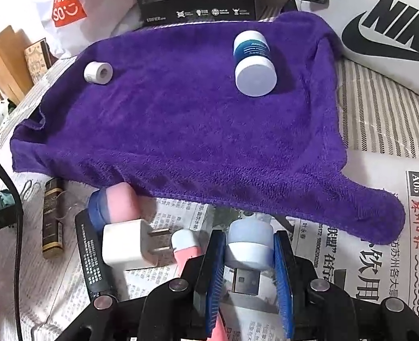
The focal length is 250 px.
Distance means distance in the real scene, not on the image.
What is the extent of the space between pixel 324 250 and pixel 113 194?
0.148 meters

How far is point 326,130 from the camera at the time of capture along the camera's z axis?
0.139 metres

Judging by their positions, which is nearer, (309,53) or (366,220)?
(366,220)

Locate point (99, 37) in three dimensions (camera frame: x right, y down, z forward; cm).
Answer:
(-21.3, -24.0, 37.9)

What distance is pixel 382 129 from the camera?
0.569 ft

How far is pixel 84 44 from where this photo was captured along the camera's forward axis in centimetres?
38.7

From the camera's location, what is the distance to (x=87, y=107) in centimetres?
27.3

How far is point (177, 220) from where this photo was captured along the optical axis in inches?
6.63

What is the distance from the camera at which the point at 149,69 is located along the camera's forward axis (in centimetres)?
28.5

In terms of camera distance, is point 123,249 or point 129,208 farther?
point 129,208

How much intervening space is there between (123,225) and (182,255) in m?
0.041

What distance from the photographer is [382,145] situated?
0.536 ft

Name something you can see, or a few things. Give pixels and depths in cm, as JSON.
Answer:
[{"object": "USB gadget", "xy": [247, 251], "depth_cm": 10.4}]

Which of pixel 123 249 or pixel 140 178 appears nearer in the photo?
pixel 123 249

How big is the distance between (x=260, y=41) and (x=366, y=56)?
0.115m

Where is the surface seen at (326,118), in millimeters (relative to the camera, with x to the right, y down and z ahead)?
(75, -35, 146)

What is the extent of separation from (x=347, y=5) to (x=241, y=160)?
0.194m

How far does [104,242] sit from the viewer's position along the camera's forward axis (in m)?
0.142
